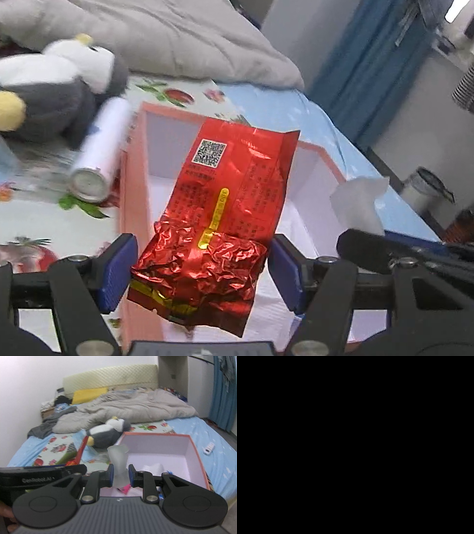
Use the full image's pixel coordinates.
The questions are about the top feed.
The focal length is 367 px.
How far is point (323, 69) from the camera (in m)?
2.500
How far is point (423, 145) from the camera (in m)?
2.102
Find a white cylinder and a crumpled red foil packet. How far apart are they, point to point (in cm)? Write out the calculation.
White cylinder: at (103, 152), depth ≈ 46.9 cm
Crumpled red foil packet: at (228, 201), depth ≈ 15.4 cm
Offset across the image ≈ 14.6 cm
Depth offset = 46.9 - 15.4 = 31.5 cm
Total distance = sqrt(offset across the image^2 + depth offset^2) = sqrt(14.6^2 + 31.5^2) = 34.7 cm
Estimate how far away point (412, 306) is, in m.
0.067
